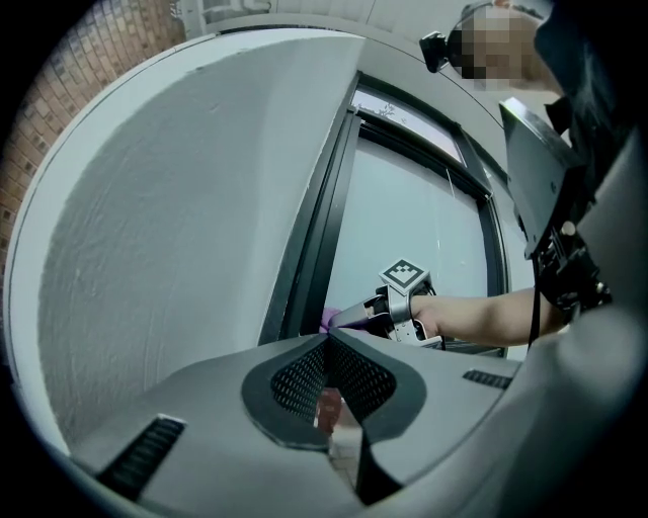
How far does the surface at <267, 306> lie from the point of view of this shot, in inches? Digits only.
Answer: 9.7
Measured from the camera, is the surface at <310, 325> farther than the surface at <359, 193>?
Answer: no
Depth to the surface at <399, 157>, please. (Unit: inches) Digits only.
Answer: 22.5
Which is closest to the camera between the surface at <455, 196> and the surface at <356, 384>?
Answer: surface at <356, 384>
